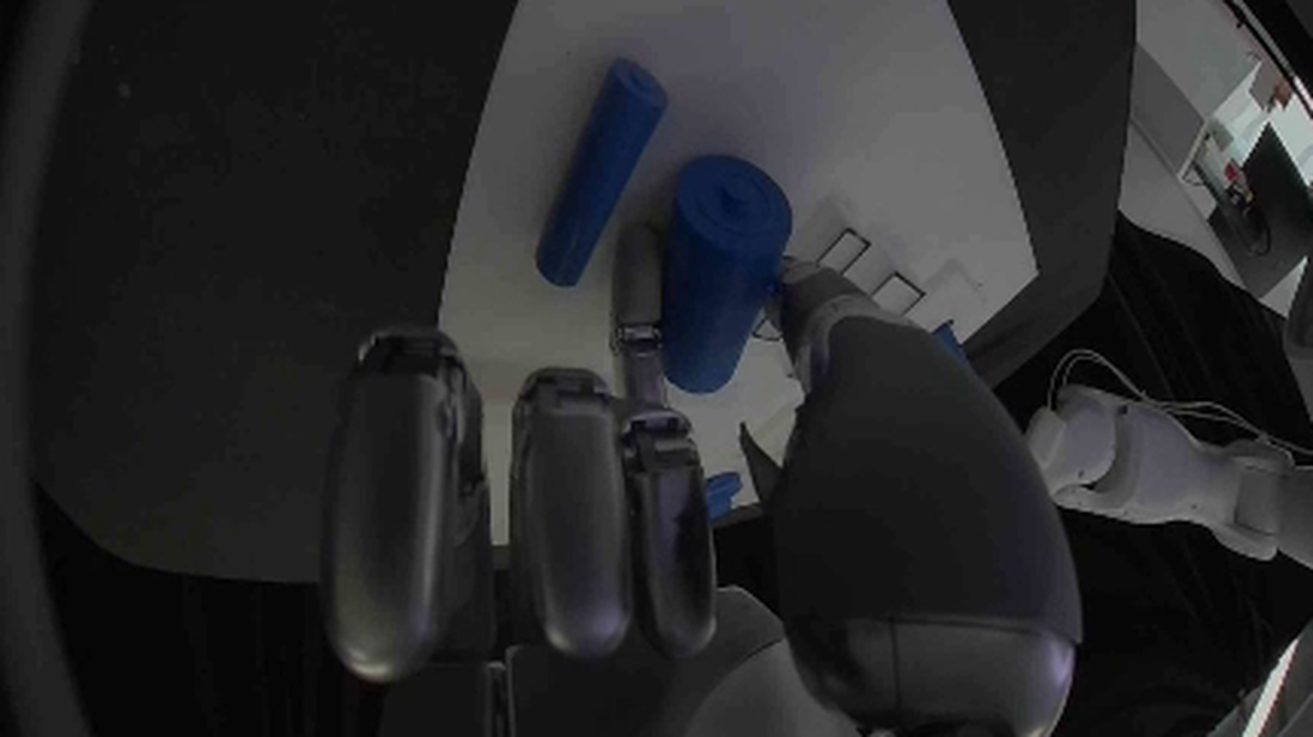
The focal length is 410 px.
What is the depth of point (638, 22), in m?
0.079
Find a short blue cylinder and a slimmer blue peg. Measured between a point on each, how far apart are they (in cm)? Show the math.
Short blue cylinder: at (723, 269), depth ≈ 10.2 cm
Slimmer blue peg: at (601, 172), depth ≈ 8.7 cm
Offset across the image ≈ 3.2 cm
Depth offset = 10.2 - 8.7 = 1.5 cm
Distance = √(offset across the image² + depth offset²) = √(3.2² + 1.5²) = 3.5 cm
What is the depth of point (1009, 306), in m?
0.330
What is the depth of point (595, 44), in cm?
7.9
